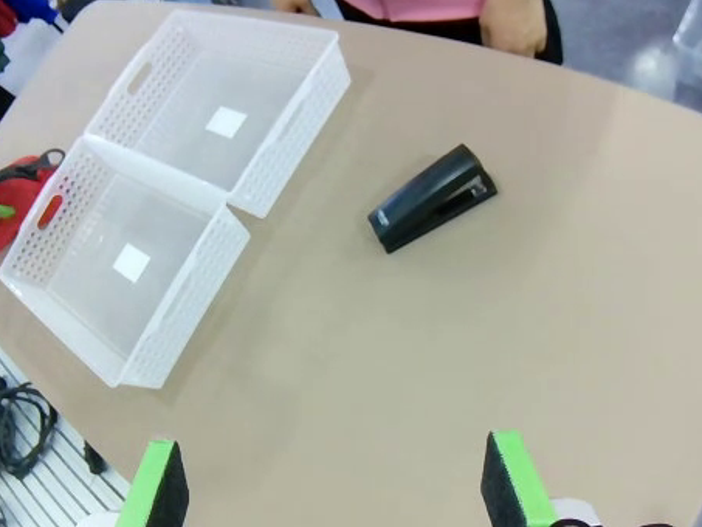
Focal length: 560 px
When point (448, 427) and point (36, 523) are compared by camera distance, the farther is point (36, 523).
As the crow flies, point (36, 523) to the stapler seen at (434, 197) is 763 mm.
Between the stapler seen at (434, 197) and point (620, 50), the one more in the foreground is the stapler seen at (434, 197).
